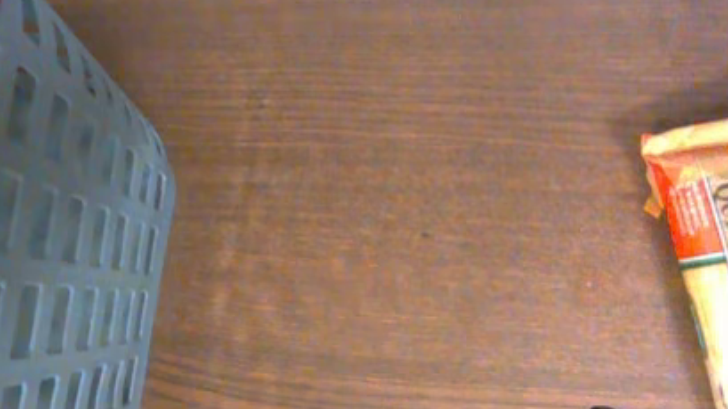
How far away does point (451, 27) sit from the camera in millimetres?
382

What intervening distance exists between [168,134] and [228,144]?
44 mm

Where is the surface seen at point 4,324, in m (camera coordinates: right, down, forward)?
(-0.123, 0.041, 0.182)

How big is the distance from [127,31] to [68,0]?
5.7 centimetres

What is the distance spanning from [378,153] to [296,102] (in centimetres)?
6.4

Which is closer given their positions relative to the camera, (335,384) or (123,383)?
(123,383)

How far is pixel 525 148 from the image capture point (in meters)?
0.362

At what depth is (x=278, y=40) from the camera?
0.390 m

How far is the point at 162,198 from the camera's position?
0.349 metres

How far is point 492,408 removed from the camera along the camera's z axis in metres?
0.333

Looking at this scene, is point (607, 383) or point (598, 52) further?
point (598, 52)

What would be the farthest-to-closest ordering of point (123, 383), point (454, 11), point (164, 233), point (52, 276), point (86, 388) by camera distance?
point (454, 11) → point (164, 233) → point (123, 383) → point (86, 388) → point (52, 276)

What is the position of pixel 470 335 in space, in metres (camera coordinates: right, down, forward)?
(0.061, 0.077, 0.342)

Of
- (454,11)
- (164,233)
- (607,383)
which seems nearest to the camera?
(607,383)

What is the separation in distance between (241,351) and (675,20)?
329mm

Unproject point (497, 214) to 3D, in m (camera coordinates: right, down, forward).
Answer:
(0.078, 0.006, 0.355)

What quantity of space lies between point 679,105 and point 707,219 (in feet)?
0.247

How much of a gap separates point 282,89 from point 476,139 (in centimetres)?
12.8

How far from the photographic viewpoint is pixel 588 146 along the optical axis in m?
0.359

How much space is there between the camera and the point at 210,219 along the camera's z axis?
36.9 centimetres

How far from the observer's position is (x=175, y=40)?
1.303ft

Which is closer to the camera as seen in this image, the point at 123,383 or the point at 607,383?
the point at 123,383

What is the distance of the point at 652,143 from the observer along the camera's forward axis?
0.343m
